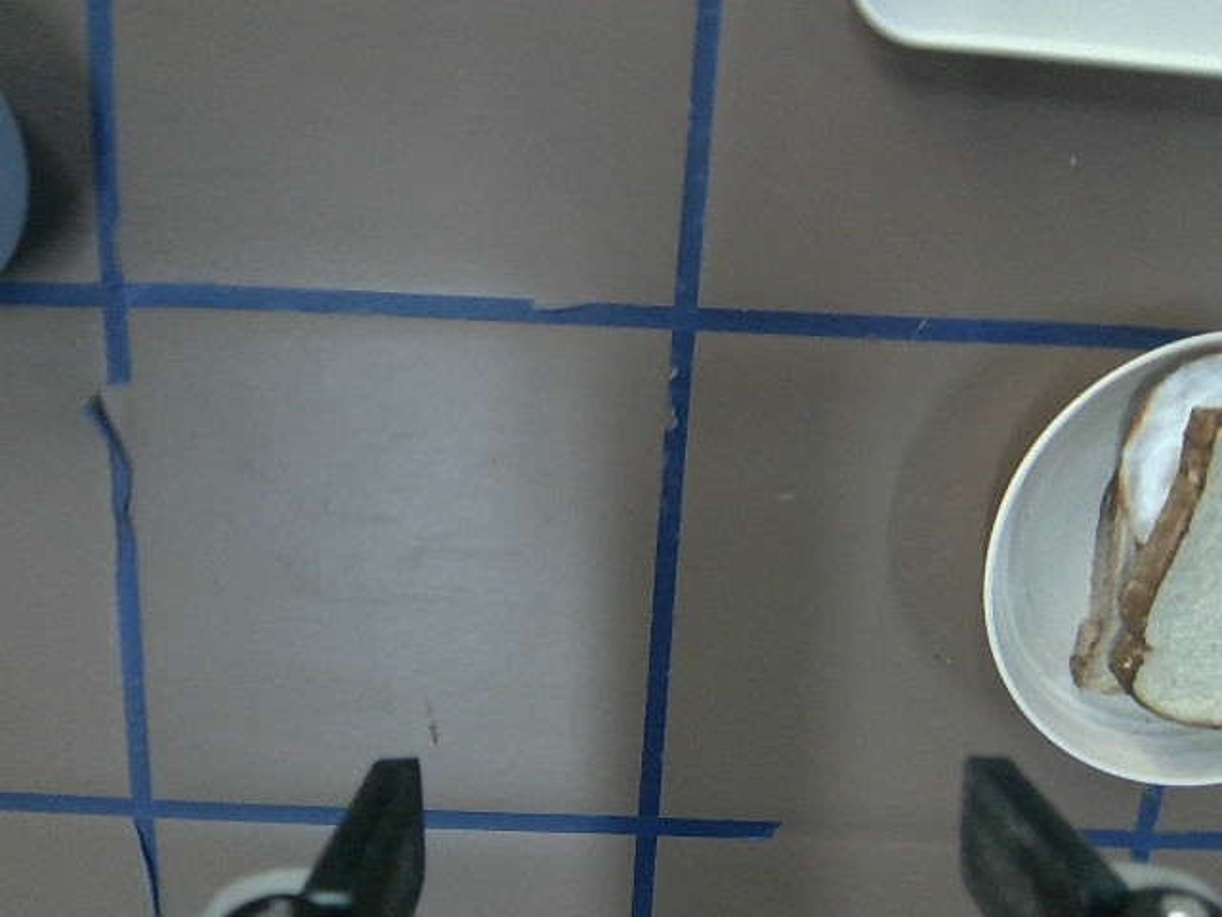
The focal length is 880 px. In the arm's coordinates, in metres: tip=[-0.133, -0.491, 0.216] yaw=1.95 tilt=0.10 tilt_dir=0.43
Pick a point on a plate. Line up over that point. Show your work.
Plate: pixel (1041, 543)
Spot straight below the gripper: (641, 482)
Error right in the picture ≈ 0.177 m
Error up in the picture ≈ -0.029 m
Picture right, in the arm's axes = (cos(yaw), sin(yaw)) = (cos(1.95), sin(1.95)) = (-0.370, 0.929)
Picture up, in the arm's axes = (-sin(yaw), cos(yaw)) = (-0.929, -0.370)
Move = error right × picture right + error up × picture up = 0.177 × (-0.370, 0.929) + (-0.029) × (-0.929, -0.370) = (-0.039, 0.175) m
Goal = tip + move = (-0.133, -0.491) + (-0.039, 0.175) = (-0.172, -0.316) m
Distance to move = √((-0.039)² + 0.175²) = 0.179 m
Lined up to begin with (within 0.02 m)? 0.179 ≥ 0.02, so no
